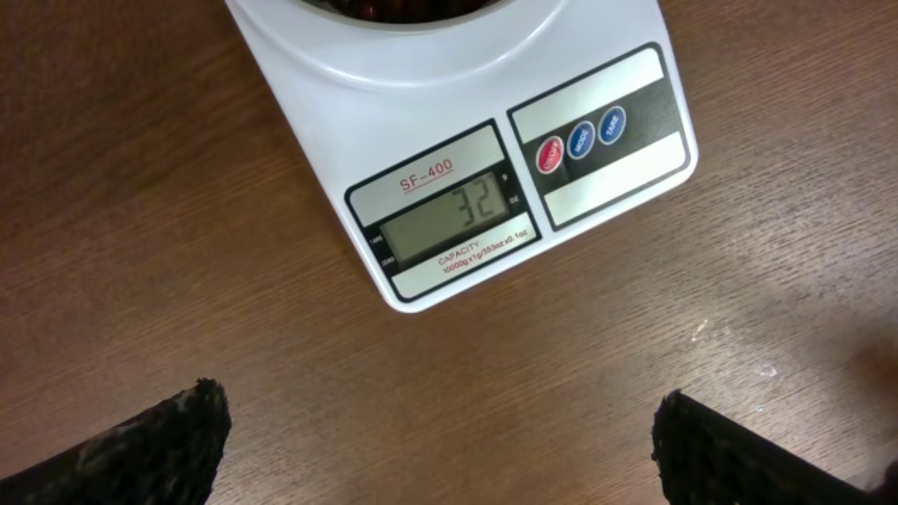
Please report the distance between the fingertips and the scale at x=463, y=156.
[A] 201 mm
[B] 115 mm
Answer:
B
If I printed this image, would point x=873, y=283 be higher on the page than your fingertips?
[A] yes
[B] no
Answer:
A
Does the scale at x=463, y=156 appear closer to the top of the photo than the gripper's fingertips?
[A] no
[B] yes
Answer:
B
